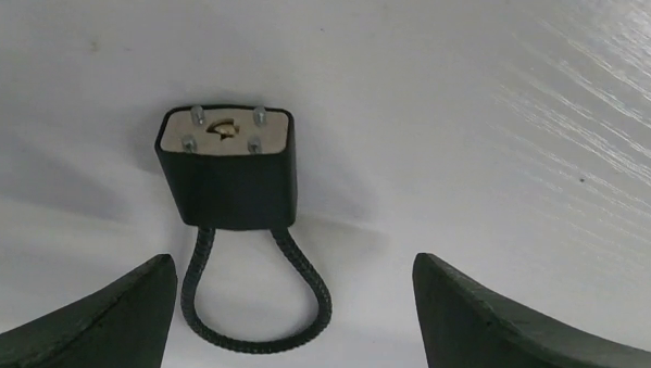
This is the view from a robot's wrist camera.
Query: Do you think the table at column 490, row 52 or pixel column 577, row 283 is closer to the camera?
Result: The table at column 490, row 52
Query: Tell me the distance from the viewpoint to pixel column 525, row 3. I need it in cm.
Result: 10.9 centimeters
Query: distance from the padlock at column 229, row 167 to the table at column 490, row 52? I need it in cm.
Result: 7.0 centimeters
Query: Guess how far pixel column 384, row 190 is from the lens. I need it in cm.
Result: 15.0 centimeters
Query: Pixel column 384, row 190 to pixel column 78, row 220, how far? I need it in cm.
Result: 10.4 centimeters
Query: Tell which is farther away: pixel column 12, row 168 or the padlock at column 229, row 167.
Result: Pixel column 12, row 168
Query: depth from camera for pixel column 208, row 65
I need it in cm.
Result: 11.6 centimeters
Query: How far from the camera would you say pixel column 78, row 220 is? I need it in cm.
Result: 15.5 centimeters
